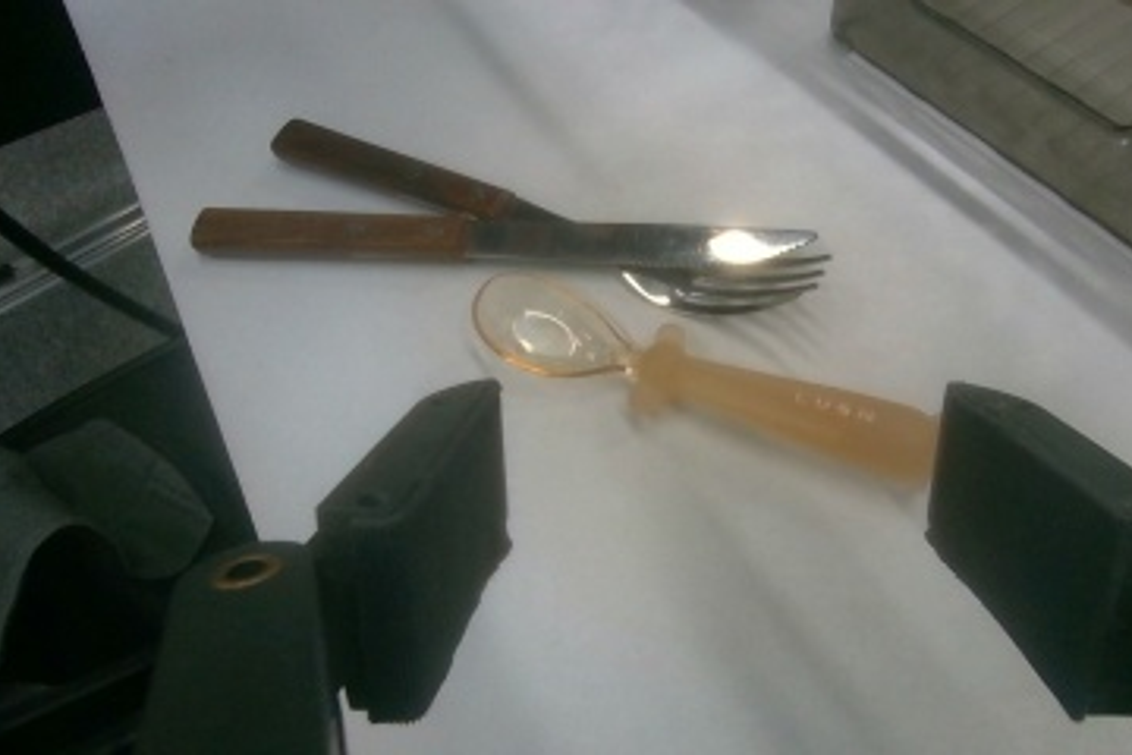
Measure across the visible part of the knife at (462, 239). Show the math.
Physical size ≈ 19.6 cm
Edges: (193, 231), (790, 249)
Size in pixels = √((790 - 193)² + (249 - 231)²) = 597 px
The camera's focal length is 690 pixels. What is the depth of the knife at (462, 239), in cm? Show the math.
Distance = focal length · physical size / size in pixels = 690 · 19.6 / 597 = 22.7 cm
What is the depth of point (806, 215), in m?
0.215
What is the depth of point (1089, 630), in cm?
7.1
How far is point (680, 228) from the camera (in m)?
0.207
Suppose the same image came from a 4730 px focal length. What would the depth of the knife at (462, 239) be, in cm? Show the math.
Distance = focal length · physical size / size in pixels = 4730 · 19.6 / 597 = 155.3 cm
